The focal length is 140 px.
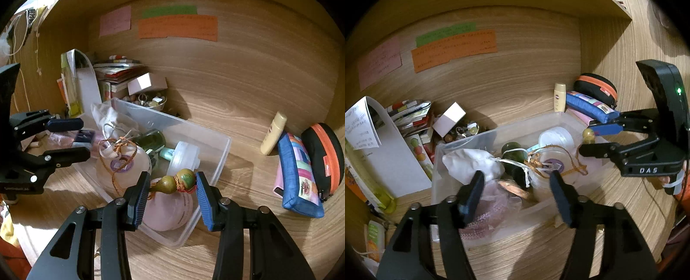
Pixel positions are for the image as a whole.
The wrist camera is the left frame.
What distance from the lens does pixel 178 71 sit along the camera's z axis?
0.993 feet

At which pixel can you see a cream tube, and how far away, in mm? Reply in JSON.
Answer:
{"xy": [273, 137], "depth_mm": 225}

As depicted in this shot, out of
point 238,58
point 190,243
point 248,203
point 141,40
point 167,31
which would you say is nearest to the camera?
point 190,243

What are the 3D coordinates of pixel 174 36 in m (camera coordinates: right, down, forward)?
(0.007, -0.243, 0.252)

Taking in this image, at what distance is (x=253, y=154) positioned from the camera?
0.857 ft

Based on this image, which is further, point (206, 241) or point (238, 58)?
point (238, 58)

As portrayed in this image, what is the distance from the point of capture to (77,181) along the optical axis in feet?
0.624

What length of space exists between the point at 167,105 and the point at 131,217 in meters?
0.333

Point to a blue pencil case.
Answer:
[298, 172]

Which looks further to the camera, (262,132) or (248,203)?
(262,132)

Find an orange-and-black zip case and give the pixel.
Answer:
[325, 154]

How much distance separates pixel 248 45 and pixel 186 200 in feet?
0.979

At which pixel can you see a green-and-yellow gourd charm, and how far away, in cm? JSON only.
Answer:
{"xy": [178, 182], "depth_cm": 11.0}

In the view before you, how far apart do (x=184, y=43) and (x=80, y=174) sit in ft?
1.150

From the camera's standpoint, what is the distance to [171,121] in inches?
8.95

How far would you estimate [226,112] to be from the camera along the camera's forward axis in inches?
11.97

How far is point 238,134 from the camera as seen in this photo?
315 millimetres

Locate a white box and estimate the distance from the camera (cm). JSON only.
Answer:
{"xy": [147, 83], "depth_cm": 27.7}

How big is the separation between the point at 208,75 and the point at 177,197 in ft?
0.870

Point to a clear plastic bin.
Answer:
(226,146)

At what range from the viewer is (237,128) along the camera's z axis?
0.312 m

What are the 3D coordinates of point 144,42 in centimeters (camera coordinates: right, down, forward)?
(-7.6, -26.1, 29.0)

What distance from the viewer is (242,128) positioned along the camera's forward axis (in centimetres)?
30.6
